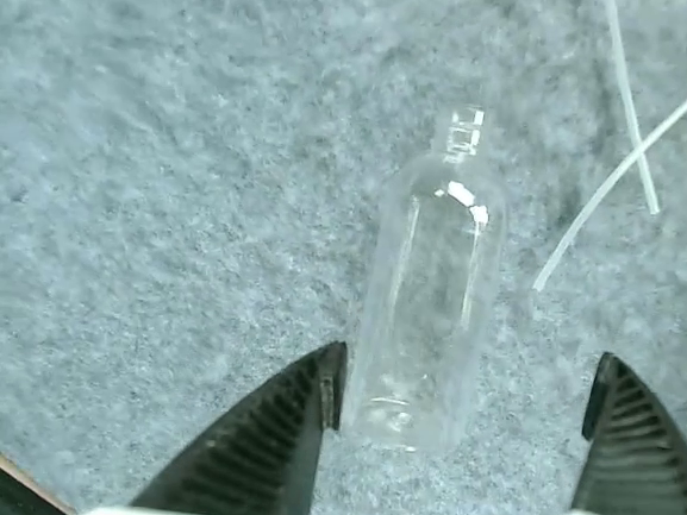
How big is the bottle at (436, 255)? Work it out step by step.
Actual span ≈ 12.9 cm
Opposite edges: (401, 446), (464, 107)
Apparent span = √((464 − 401)² + (446 − 107)²) = 345 px
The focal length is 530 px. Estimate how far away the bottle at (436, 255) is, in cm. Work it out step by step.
Distance = focal length × actual span ÷ apparent span = 530 × 12.9 ÷ 345 = 19.8 cm
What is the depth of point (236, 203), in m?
0.190
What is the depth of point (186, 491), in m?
0.080
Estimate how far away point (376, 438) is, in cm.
20.6
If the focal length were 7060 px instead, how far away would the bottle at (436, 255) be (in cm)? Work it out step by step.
Distance = focal length × actual span ÷ apparent span = 7060 × 12.9 ÷ 345 = 264.0 cm
